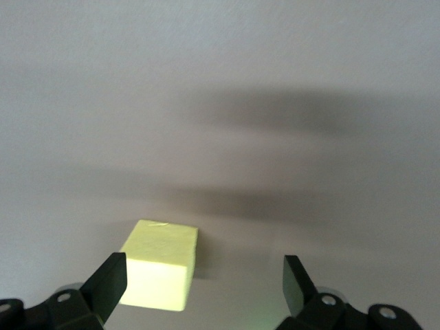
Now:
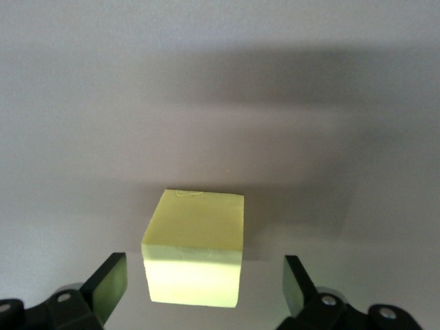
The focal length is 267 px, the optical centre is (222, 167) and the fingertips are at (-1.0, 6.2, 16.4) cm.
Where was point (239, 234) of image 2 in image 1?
[190, 256]
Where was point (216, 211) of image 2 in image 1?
[174, 238]
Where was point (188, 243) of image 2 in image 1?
[151, 260]
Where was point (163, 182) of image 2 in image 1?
[139, 213]
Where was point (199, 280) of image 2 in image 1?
[156, 287]
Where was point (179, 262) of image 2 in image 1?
[143, 273]
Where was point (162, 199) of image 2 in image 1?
[136, 226]
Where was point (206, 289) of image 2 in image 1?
[161, 294]
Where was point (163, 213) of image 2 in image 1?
[136, 237]
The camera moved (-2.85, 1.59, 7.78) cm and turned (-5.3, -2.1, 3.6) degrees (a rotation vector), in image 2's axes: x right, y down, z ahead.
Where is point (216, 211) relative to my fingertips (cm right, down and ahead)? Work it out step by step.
In image 1: (174, 238)
Lens distortion: small
Without the rotation = (174, 238) rotated by (5.3, 2.1, -3.6) degrees = (189, 214)
Parallax in x = 189 - 216 = -27 px
Pixels from centre = 189 - 222 = -33 px
Depth = (focal length * move right - pixels from centre * move ahead) / parallax = (267 * (-2.85) - (-33) * 7.78) / (-27) = (-760.95 - (-256.74)) / (-27) = -504.21 / (-27) = 18.7 cm
Right of the camera = (x - centre x) * depth / focal length = (216 - 222) * 18.7 / 267 = -0.4 cm
Down from the camera = (y - centre y) * depth / focal length = (211 - 167) * 18.7 / 267 = 3.1 cm
Offset = (right, down, depth) - fingertips = (-0.4, 3.1, 18.7) - (-1.0, 6.2, 16.4) = (0.6, -3.1, 2.3) cm
Between the fingers? no
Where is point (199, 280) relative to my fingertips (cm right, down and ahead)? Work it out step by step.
In image 1: (156, 287)
Lens distortion: small
Without the rotation = (156, 287) rotated by (5.3, 2.1, -3.6) degrees = (175, 261)
Parallax in x = 175 - 199 = -24 px
Pixels from centre = 175 - 222 = -47 px
Depth = (focal length * move right - pixels from centre * move ahead) / parallax = (267 * (-2.85) - (-47) * 7.78) / (-24) = (-760.95 - (-365.66)) / (-24) = -395.29 / (-24) = 16.5 cm
Right of the camera = (x - centre x) * depth / focal length = (199 - 222) * 16.5 / 267 = -1.4 cm
Down from the camera = (y - centre y) * depth / focal length = (280 - 167) * 16.5 / 267 = 7.0 cm
Offset = (right, down, depth) - fingertips = (-1.4, 7.0, 16.5) - (-1.0, 6.2, 16.4) = (-0.4, 0.8, 0.1) cm
Between the fingers? yes
